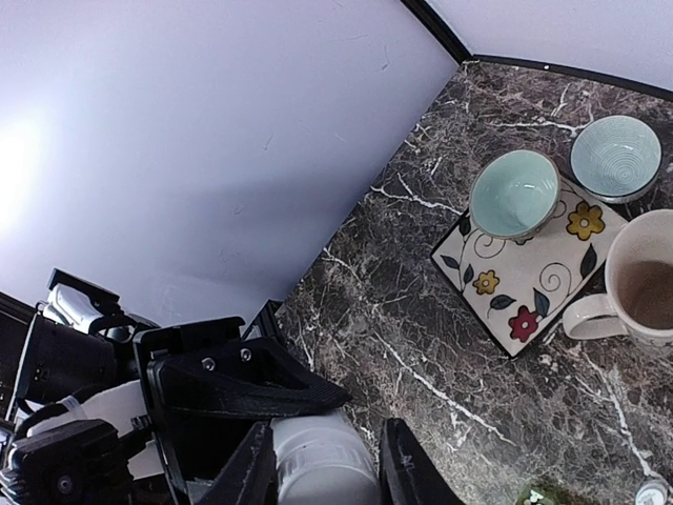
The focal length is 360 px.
Exchanging the flowered tile at (x=517, y=284) with the cream mug at (x=636, y=304), does the flowered tile at (x=517, y=284) travel toward the image's right or left side?
Answer:
right
If you had to point to where the flowered tile at (x=517, y=284) is, would you point left or right of centre?
Answer:
right
If the only one of the flowered tile at (x=517, y=284) and the cream mug at (x=636, y=304) left unmoved is the one nearest the lens, is the flowered tile at (x=517, y=284) left unmoved?
Answer:
no
With col = 1 - int(2 * x / width), which index would the cream mug at (x=636, y=304) get, column 1 or column 0?
Answer:
column 0
